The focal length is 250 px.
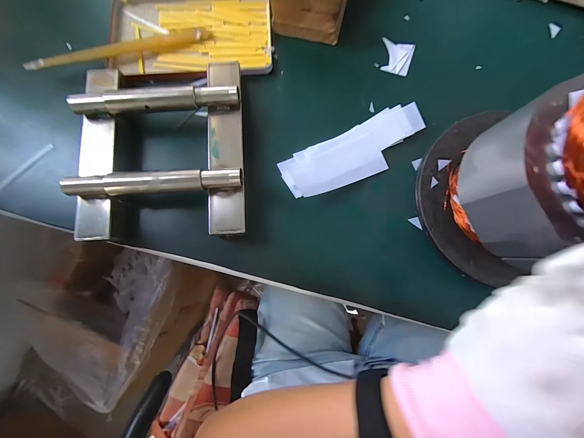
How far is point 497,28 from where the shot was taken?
31.8 centimetres

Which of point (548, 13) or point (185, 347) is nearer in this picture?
point (548, 13)

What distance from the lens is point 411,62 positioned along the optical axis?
315mm

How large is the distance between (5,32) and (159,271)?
0.451m

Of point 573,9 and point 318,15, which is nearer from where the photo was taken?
point 318,15

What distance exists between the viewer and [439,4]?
32.5 cm

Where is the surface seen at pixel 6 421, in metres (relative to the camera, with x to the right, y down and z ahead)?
(-0.845, 0.599, 0.746)

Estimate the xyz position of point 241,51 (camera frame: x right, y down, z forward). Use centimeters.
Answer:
(-6.3, -21.2, 31.9)

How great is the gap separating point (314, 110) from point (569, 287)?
0.902 feet

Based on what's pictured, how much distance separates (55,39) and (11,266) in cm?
53.5

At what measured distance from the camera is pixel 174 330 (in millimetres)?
694

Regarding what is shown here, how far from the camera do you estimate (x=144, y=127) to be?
0.309 meters

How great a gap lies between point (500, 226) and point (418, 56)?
23.0 centimetres

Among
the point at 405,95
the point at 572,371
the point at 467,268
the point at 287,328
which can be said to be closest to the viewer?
the point at 572,371

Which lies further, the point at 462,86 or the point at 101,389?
the point at 101,389

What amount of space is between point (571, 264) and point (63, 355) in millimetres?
827

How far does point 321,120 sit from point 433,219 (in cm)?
17.4

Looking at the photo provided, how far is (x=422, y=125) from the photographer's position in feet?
0.953

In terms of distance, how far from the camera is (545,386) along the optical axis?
0.414 ft

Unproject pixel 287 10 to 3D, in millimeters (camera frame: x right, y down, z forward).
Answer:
(-5, -238, 288)

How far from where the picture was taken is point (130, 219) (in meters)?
0.290

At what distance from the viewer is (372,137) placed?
11.68 inches

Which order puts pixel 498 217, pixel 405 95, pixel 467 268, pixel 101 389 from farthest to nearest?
pixel 101 389
pixel 405 95
pixel 467 268
pixel 498 217
